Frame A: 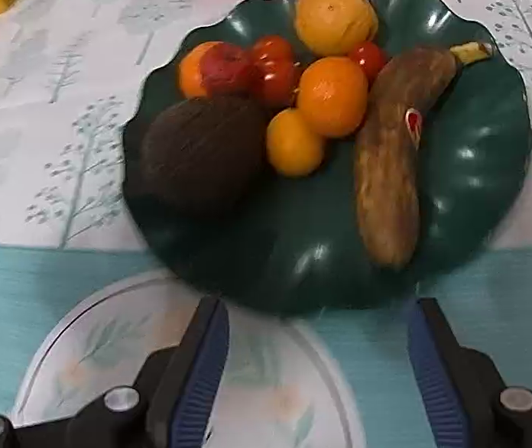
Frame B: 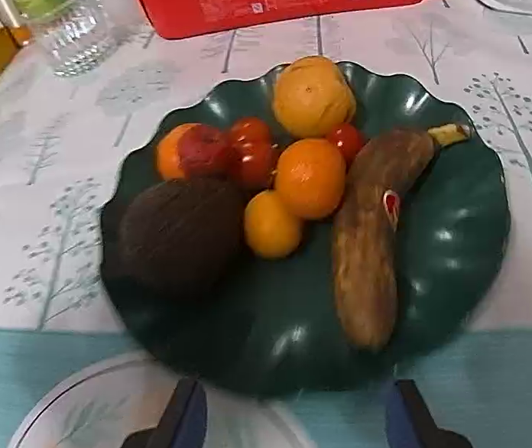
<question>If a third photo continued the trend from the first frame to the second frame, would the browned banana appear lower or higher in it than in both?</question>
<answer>Lower</answer>
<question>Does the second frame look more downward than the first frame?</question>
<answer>No</answer>
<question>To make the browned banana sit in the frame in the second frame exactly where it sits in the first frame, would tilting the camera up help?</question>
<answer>No</answer>
